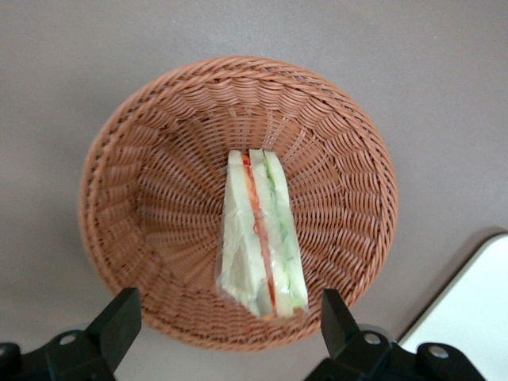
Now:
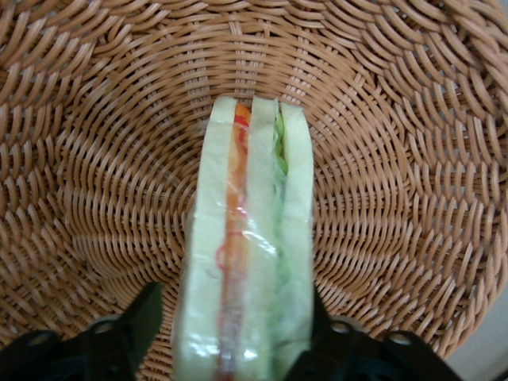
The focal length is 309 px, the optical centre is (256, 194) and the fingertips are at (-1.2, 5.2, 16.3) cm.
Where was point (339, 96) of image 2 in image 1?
[292, 142]
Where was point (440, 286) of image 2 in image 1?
[363, 243]
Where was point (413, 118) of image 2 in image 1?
[334, 150]
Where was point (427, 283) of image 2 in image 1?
[357, 243]
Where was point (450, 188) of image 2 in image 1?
[359, 187]
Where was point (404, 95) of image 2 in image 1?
[327, 139]
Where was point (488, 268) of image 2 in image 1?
[381, 229]
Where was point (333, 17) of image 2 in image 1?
[283, 104]
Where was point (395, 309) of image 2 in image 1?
[342, 261]
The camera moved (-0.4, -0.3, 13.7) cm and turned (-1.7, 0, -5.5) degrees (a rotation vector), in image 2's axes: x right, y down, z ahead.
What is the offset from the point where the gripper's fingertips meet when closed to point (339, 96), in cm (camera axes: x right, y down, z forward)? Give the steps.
In image 1: (292, 142)
Lens distortion: small
With the camera's turn undone = (292, 142) rotated by (1.7, 0, 5.5) degrees = (297, 136)
Parallax in x = 297 − 339 = -42 px
Pixels from centre = 297 − 256 = 41 px
Depth = (focal length × move right − pixels from centre × move ahead) / parallax = (309 × (-0.4) − 41 × 13.7) / (-42) = (-123.6 − 561.7) / (-42) = -685.3 / (-42) = 16.3 cm
Right of the camera = (x − centre x) × depth / focal length = (339 − 256) × 16.3 / 309 = 4.4 cm
Down from the camera = (y − centre y) × depth / focal length = (96 − 194) × 16.3 / 309 = -5.2 cm
From the fingertips = (right, down, depth) − fingertips = (4.4, -5.2, 16.3) − (-1.2, 5.2, 16.3) = (5.6, -10.4, 0.0) cm
Between the fingers? no
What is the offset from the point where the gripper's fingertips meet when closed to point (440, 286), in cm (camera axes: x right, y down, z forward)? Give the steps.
In image 1: (363, 243)
Lens distortion: small
With the camera's turn undone = (363, 243) rotated by (1.7, 0, 5.5) degrees = (358, 244)
Parallax in x = 358 − 440 = -82 px
Pixels from centre = 358 − 256 = 102 px
Depth = (focal length × move right − pixels from centre × move ahead) / parallax = (309 × (-0.4) − 102 × 13.7) / (-82) = (-123.6 − 1397.4) / (-82) = -1521 / (-82) = 18.5 cm
Right of the camera ≈ 11.2 cm
Down from the camera ≈ 5.6 cm
From the fingertips = (right, down, depth) − fingertips = (11.2, 5.6, 18.5) − (-1.2, 5.2, 16.3) = (12.4, 0.4, 2.2) cm
Between the fingers? no
